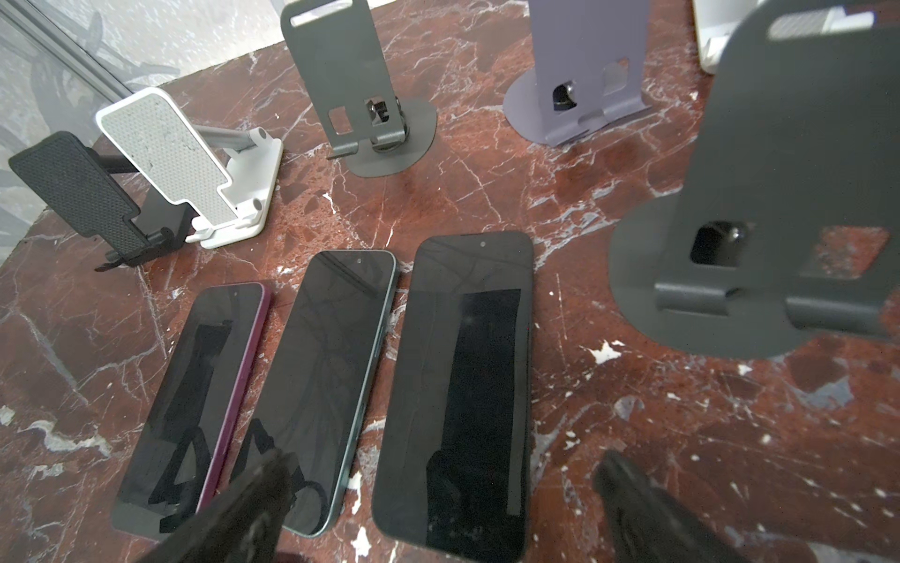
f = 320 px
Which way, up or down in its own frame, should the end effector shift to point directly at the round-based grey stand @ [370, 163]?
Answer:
The gripper should go up.
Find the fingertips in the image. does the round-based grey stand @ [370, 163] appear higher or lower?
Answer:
The round-based grey stand @ [370, 163] is higher in the image.
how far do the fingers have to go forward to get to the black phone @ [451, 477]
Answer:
Close to 1.2 inches.
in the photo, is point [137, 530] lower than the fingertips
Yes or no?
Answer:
Yes.
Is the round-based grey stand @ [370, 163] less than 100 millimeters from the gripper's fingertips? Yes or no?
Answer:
no
